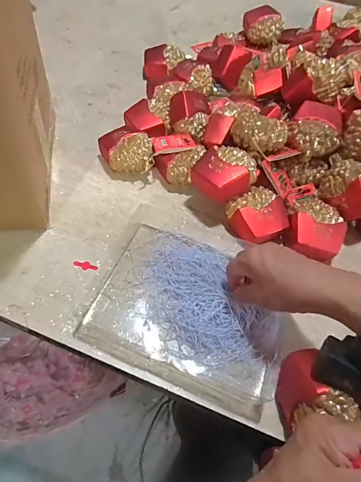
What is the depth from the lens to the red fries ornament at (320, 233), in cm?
42.5
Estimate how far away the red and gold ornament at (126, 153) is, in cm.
48.9
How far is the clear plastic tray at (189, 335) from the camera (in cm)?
37.3
